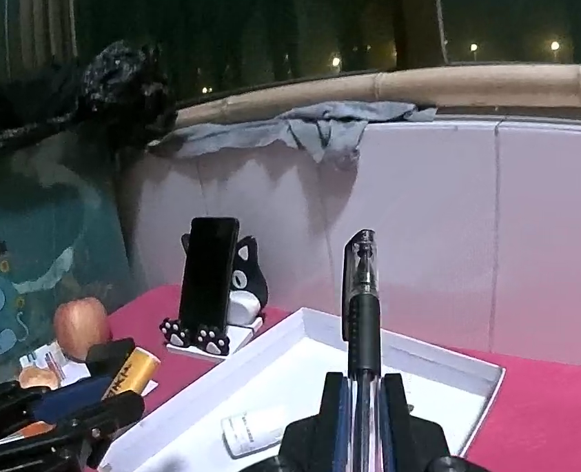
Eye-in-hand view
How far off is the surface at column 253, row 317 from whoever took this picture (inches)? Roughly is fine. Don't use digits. twenty-one inches
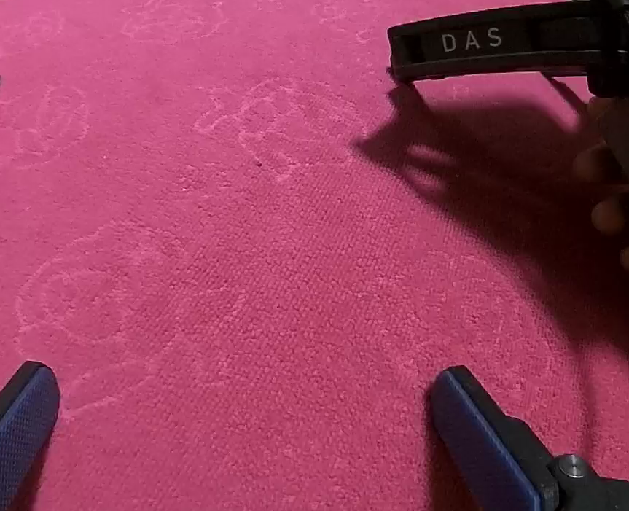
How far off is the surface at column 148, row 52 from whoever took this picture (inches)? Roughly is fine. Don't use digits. eight inches
